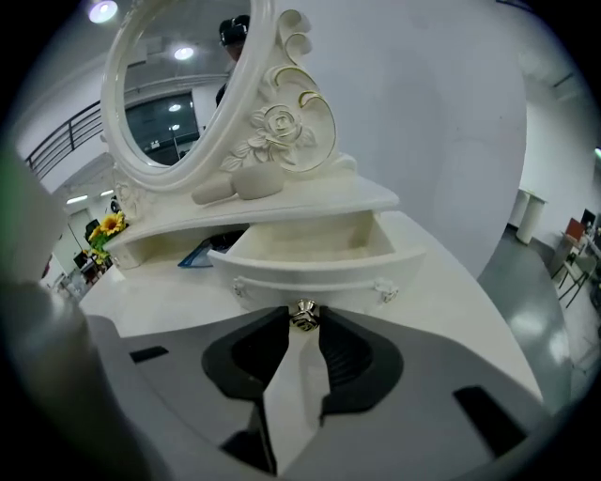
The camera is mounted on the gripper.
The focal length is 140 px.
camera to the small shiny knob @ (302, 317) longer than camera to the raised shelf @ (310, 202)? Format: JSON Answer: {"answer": false}
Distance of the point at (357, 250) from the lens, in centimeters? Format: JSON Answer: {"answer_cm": 17.9}
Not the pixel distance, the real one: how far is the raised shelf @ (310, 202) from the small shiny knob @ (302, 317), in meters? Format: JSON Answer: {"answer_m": 0.106}
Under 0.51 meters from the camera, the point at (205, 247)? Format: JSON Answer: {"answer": true}
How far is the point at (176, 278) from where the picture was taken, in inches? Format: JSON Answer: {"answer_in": 8.1}
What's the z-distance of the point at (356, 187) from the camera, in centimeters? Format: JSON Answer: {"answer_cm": 17.2}
